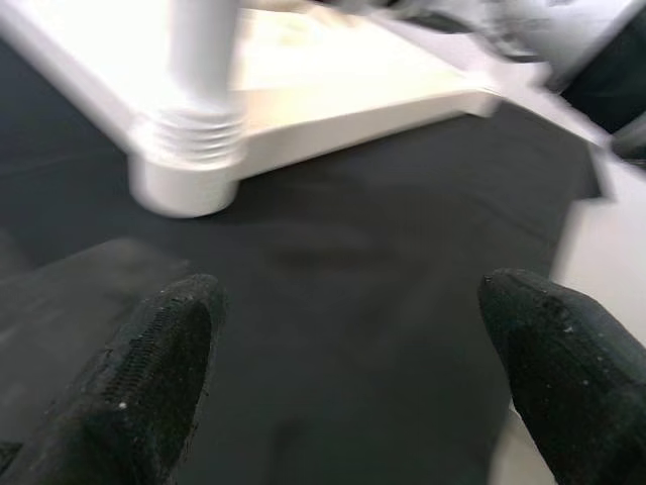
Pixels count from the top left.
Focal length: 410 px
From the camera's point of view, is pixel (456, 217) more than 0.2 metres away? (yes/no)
Yes.

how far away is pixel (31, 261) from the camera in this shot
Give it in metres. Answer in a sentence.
The distance between the lens and pixel (31, 261) is 0.202 metres.

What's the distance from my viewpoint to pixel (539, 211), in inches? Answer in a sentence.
Seen from the camera, pixel (539, 211) lies at a depth of 16.0 inches.

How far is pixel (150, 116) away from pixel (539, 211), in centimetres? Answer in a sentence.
Between pixel (150, 116) and pixel (539, 211), the distance is 35.8 centimetres.

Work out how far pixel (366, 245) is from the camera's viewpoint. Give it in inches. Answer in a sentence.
The range from the camera to pixel (366, 245) is 11.1 inches.

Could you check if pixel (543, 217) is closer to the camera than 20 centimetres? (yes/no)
No.

